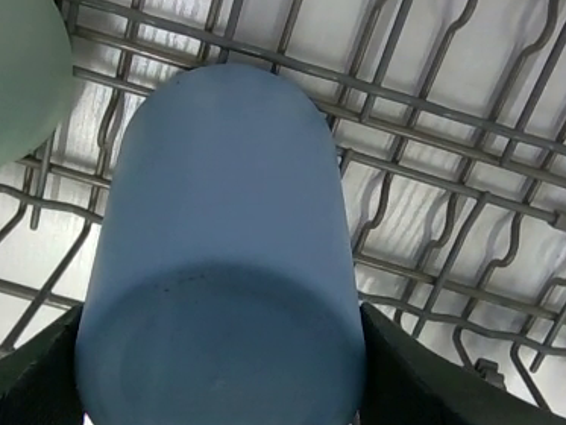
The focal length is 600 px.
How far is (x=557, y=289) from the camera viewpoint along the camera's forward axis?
0.888 ft

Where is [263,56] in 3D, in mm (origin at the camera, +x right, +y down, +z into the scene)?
(-8, -58, 227)

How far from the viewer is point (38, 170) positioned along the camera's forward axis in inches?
9.62

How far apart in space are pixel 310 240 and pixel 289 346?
23mm

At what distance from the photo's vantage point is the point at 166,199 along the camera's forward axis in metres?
0.129

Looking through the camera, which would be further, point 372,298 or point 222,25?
point 372,298

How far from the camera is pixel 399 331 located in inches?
4.82

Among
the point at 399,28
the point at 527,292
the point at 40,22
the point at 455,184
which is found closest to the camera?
the point at 40,22

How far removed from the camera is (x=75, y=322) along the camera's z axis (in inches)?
5.03

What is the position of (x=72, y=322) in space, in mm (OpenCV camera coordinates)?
(-47, 24, 127)

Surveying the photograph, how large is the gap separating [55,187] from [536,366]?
23.0cm

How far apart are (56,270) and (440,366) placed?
16.7 cm

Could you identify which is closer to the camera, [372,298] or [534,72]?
[534,72]

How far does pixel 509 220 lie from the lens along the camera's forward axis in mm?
258

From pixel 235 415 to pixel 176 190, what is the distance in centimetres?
5.0

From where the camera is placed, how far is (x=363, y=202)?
0.833ft

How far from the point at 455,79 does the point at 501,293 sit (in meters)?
0.098

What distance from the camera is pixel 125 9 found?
220 mm

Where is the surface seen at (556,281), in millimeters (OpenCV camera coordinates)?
(118, 30, 267)

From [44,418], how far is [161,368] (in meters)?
0.024

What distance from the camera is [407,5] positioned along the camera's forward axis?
224 millimetres

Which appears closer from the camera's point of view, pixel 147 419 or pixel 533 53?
pixel 147 419

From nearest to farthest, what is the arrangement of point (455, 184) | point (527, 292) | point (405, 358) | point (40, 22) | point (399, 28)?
point (405, 358) < point (40, 22) < point (399, 28) < point (455, 184) < point (527, 292)
